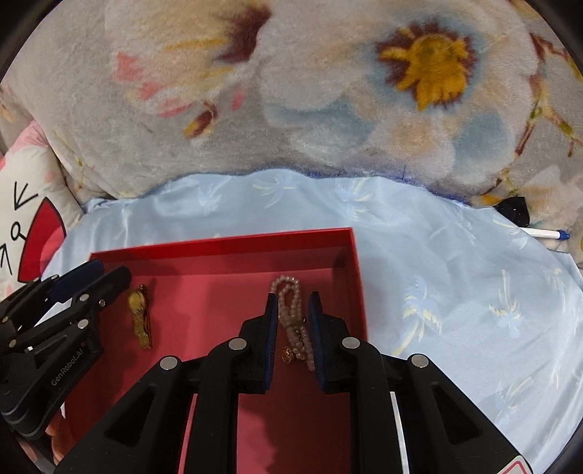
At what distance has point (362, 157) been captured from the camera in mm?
183

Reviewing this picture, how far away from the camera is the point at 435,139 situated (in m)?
0.140

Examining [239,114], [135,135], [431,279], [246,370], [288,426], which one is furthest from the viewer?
[135,135]

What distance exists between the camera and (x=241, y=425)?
0.374ft

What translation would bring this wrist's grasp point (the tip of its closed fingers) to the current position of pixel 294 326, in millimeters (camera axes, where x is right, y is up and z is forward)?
(0, -18, 15)

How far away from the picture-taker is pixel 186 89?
14.2 cm

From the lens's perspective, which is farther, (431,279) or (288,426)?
(431,279)

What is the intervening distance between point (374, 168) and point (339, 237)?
10.1 cm

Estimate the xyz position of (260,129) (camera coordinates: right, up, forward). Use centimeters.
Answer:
(-2.9, 10.2, 18.0)

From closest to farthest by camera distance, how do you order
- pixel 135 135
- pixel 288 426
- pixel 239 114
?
pixel 288 426
pixel 239 114
pixel 135 135

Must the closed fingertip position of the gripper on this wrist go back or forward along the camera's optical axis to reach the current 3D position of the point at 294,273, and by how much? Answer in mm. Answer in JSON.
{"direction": "forward", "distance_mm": 37}

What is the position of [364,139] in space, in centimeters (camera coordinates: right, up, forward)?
(5.9, 8.7, 16.4)

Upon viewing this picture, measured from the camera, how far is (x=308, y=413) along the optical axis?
0.376 feet

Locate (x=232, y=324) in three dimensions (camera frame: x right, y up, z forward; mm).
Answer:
(-44, -58, 155)

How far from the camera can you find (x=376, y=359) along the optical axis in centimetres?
6.3

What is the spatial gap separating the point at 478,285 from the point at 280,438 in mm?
178

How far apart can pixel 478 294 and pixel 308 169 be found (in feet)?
0.622

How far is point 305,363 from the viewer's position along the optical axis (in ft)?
0.434

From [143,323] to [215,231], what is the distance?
0.113 metres

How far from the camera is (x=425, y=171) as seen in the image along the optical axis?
173 mm

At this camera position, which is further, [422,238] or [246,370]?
[422,238]

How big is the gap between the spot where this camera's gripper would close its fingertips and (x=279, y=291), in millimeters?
34

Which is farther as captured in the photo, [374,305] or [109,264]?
[109,264]

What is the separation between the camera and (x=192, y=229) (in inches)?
8.65

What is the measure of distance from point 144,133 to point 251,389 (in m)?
0.265

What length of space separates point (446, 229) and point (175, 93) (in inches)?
10.25

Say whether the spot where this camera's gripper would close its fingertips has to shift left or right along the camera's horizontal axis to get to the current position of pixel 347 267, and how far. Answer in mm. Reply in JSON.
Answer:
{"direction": "right", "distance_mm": 35}
